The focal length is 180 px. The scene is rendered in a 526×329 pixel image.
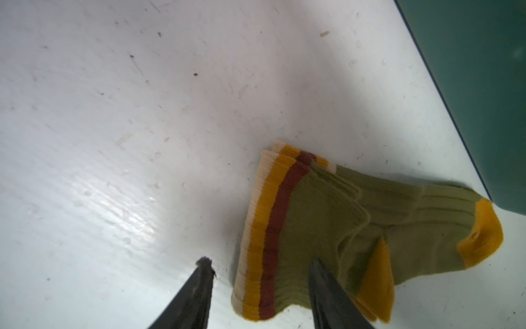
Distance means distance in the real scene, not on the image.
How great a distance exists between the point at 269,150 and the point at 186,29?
0.256ft

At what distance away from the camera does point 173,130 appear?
10.2cm

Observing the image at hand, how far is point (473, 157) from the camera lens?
186 millimetres

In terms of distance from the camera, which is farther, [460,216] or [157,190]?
[460,216]

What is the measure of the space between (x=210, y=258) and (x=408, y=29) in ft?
0.716

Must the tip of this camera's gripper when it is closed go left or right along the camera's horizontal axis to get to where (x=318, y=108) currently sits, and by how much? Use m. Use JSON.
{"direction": "right", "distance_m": 0.040}

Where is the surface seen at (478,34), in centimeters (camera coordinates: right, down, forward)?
(14.1, -7.7, 12.0)

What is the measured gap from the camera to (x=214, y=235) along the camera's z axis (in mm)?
116

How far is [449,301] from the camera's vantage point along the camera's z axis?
0.208 metres

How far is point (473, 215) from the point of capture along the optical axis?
17.6cm

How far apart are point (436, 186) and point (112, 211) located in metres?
0.245

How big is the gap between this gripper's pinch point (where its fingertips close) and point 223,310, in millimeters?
57

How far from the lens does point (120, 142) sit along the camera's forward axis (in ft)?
0.310

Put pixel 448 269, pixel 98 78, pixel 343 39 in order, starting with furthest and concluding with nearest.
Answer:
pixel 448 269, pixel 343 39, pixel 98 78

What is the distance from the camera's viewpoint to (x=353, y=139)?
0.141 m

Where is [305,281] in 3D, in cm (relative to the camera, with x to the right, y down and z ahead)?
(2.7, 6.8, 11.2)

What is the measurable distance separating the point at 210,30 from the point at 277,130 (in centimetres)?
6.6

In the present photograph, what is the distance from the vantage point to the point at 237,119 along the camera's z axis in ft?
0.368

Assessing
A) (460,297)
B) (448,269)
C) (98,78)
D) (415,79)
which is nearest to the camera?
(98,78)

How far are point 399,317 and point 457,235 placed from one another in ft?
0.308

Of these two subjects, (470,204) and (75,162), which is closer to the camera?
(75,162)

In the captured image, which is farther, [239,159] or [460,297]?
[460,297]

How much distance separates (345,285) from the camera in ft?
0.467

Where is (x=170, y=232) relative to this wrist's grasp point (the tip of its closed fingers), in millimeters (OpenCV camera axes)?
(-52, -12, 13)

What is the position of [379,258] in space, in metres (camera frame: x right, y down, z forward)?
(0.092, 0.071, 0.143)

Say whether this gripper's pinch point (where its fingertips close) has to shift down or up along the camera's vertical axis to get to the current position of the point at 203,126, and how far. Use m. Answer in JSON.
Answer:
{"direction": "up", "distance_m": 0.070}

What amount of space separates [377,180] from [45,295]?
21.2 centimetres
